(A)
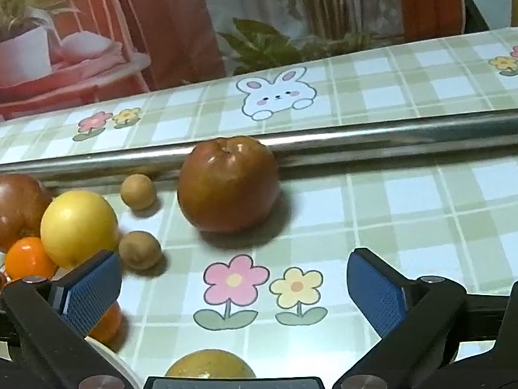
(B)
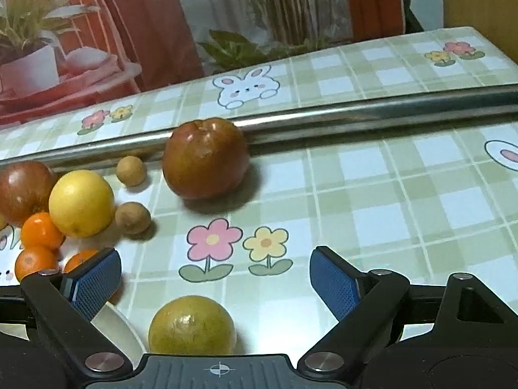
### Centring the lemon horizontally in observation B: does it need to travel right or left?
right

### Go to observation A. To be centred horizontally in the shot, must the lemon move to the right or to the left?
right

